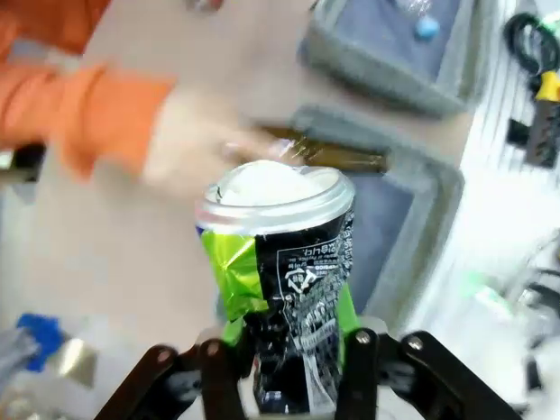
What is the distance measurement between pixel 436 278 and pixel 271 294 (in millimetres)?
560

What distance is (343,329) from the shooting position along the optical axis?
111mm

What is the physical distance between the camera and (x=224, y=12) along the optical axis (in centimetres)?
40.7

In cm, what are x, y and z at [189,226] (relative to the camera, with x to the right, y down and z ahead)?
(-12.3, 2.2, 43.3)

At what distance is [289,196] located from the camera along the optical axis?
0.107 meters

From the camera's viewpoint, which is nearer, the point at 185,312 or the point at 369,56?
the point at 369,56

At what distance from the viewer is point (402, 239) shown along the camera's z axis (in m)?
0.420

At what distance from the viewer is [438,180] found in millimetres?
379

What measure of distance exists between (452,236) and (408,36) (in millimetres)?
373

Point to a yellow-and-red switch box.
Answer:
(554,86)

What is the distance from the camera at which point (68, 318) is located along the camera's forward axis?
450 mm

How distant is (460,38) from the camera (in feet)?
1.253

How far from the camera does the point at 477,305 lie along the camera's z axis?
1.732 ft

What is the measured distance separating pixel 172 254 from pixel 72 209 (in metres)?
0.181

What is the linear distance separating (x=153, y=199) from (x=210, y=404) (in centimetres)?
39.0

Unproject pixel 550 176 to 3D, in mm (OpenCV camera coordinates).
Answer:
(608, -80, 553)

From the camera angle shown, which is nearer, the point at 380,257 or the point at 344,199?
the point at 344,199

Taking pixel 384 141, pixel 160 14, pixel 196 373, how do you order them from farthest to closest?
pixel 160 14
pixel 384 141
pixel 196 373
